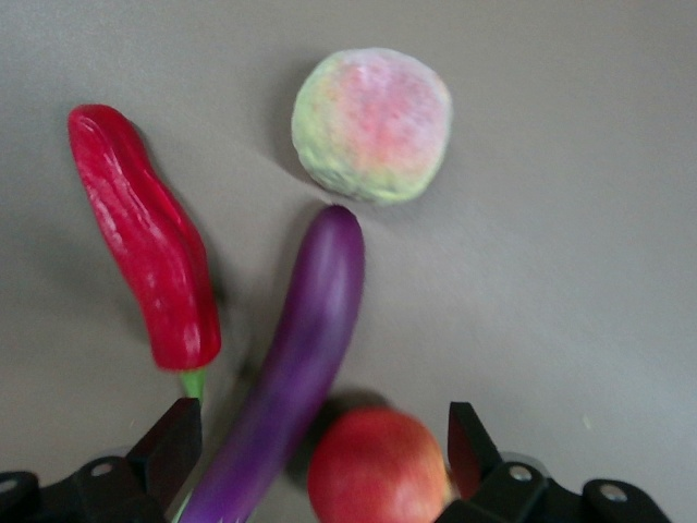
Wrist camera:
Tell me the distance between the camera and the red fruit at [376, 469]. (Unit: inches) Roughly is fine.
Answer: 8
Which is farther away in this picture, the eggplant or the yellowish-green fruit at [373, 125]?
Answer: eggplant
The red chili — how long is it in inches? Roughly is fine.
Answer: 5
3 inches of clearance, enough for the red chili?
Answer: yes
